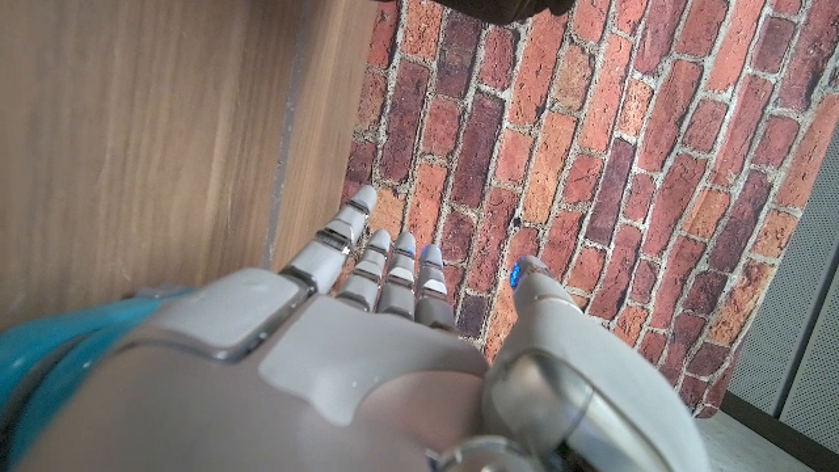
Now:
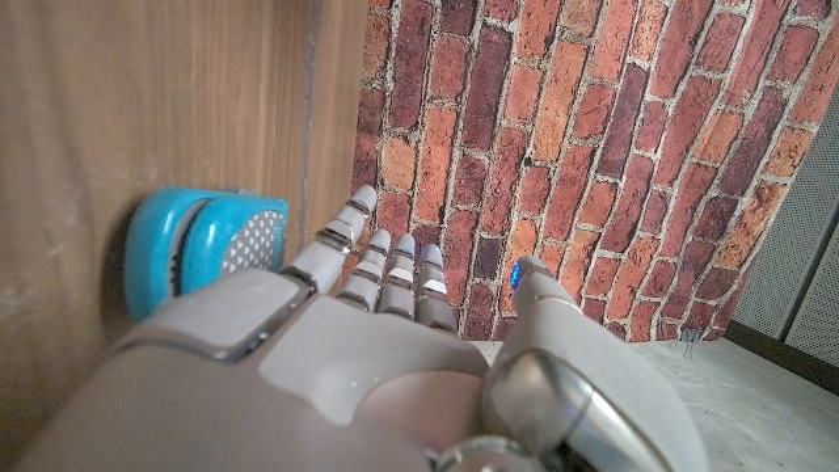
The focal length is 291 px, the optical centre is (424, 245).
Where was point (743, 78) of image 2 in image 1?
[729, 159]
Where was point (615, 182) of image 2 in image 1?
[603, 249]
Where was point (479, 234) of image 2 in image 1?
[464, 290]
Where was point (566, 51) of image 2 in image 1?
[557, 121]
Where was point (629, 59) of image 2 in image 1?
[617, 133]
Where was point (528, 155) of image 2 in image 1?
[518, 215]
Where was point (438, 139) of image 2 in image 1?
[427, 193]
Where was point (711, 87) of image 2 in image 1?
[697, 165]
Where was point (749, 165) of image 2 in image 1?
[737, 243]
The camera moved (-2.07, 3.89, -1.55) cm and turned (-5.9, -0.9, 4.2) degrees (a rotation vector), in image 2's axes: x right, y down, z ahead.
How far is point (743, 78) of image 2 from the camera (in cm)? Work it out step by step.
In image 1: (729, 159)
Lens distortion: small, but non-square pixels can throw off triangulation
Depth by eye: about 54.1 cm
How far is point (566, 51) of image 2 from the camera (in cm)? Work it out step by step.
In image 1: (557, 121)
Lens distortion: small, but non-square pixels can throw off triangulation
Depth by eye: about 51.3 cm
